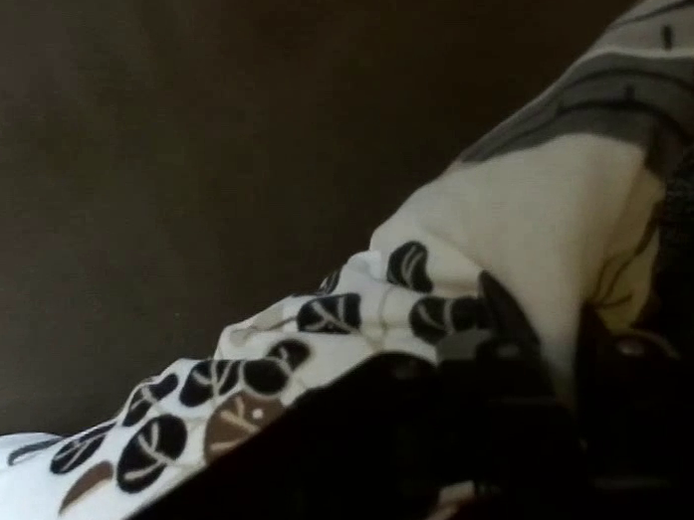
Tell me the distance between the camera and the point at (605, 176). Report lengths in millimeters. Use a full sentence.

The distance between the lens and the point at (605, 176) is 147 mm.

Tell me the distance between the camera and the point at (364, 220). Report lengths in millimeters. Use a full sentence.

The distance between the lens and the point at (364, 220) is 274 mm.

Tell me the distance between the camera and the point at (355, 102). Report lengths in millimeters. Use a full sentence.

The distance between the lens and the point at (355, 102) is 250 mm.

